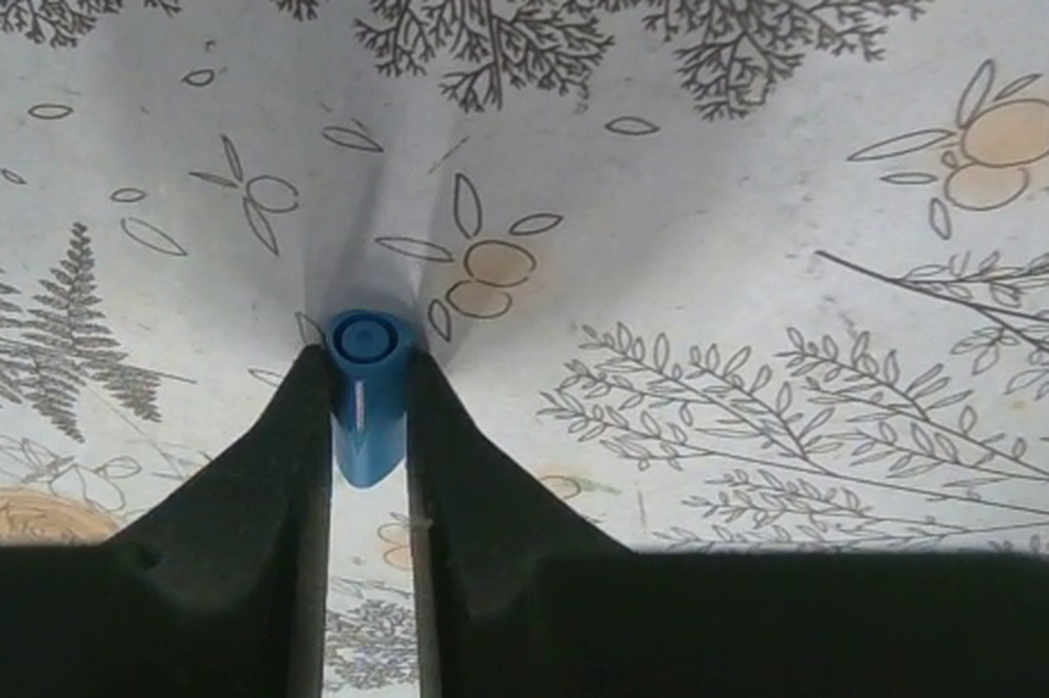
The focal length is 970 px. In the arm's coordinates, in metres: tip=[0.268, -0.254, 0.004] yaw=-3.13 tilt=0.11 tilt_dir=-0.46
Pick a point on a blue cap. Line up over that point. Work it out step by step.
Blue cap: pixel (365, 346)
Going straight down, the gripper lands at: (375, 361)
Offset right in the image ~ -0.001 m
Offset up in the image ~ 0.006 m
Image right, in the arm's axes = (cos(yaw), sin(yaw)) = (cos(-3.13), sin(-3.13)) = (-1.000, -0.012)
Image up, in the arm's axes = (-sin(yaw), cos(yaw)) = (0.012, -1.000)
Move = offset right * image right + offset up * image up = -0.001 * (-1.000, -0.012) + 0.006 * (0.012, -1.000) = (0.001, -0.006) m
Target = tip + move = (0.268, -0.254) + (0.001, -0.006) = (0.269, -0.260) m
Length of the move = sqrt(0.001**2 + (-0.006)**2) = 0.006 m
Lined up to begin with (within 0.02 m)? 0.006 < 0.02, so yes
